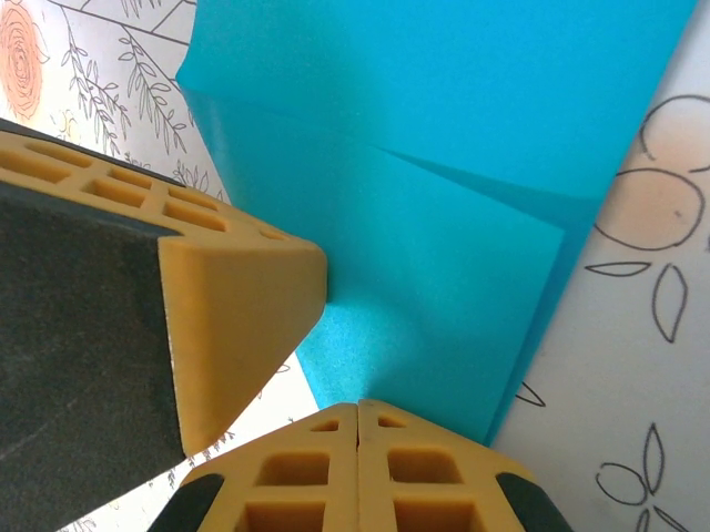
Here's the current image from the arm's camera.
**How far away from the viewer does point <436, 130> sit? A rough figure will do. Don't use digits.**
Three inches

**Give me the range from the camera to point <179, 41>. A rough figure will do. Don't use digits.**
Four inches

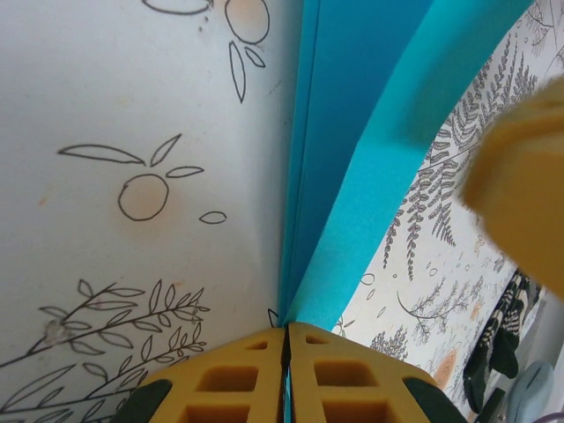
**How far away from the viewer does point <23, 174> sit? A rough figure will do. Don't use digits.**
Two inches

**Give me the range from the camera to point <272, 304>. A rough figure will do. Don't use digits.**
Three inches

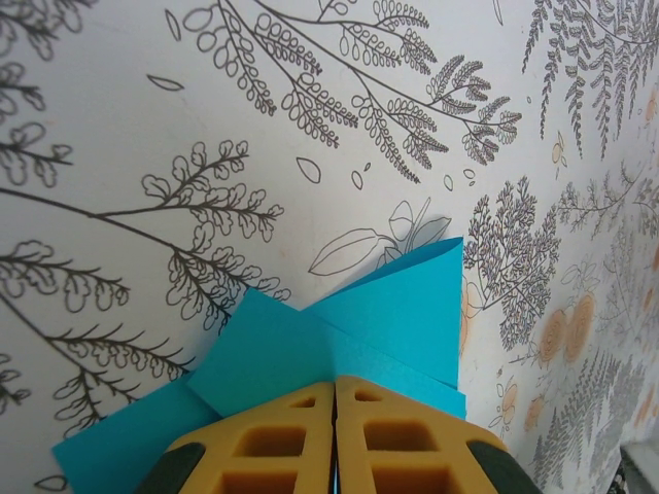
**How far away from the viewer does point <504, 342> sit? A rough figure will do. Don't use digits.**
Six inches

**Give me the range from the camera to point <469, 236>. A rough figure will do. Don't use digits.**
Five inches

